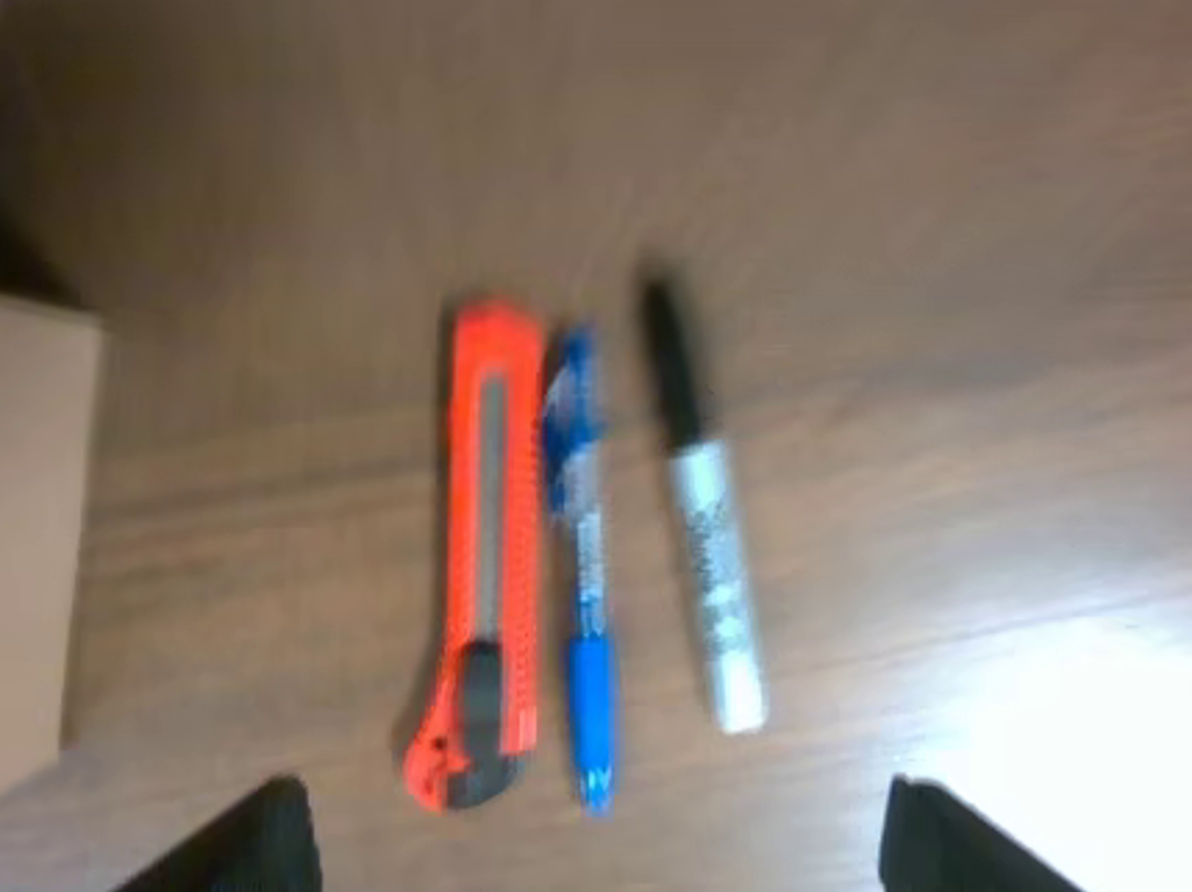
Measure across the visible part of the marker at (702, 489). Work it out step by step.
True size ≈ 13.8 cm
Edge pixels: (666, 277), (745, 732)
Size in the image = √((745 - 666)² + (732 - 277)²) = 462 px
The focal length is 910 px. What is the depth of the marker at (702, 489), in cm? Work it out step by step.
Depth = focal length · true size / size in the image = 910 · 13.8 / 462 = 27.2 cm
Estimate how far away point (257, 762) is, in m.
0.277
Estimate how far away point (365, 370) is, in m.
0.266
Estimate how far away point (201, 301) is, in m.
0.264
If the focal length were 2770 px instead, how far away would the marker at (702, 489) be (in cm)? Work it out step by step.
Depth = focal length · true size / size in the image = 2770 · 13.8 / 462 = 82.7 cm
